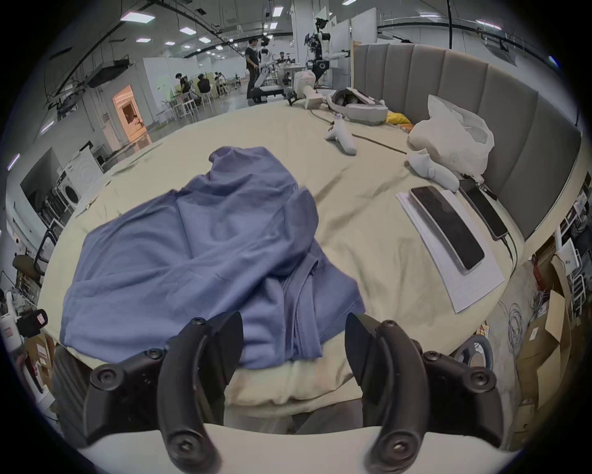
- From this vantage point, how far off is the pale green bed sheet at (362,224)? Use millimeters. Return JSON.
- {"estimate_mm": 233}
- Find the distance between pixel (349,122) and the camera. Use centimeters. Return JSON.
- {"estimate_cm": 47.9}
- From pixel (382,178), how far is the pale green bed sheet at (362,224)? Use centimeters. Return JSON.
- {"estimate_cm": 13.3}
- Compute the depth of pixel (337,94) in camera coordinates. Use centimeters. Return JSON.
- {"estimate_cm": 54.6}
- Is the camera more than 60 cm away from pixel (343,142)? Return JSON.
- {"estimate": false}
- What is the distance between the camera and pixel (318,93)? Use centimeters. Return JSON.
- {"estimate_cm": 59.1}
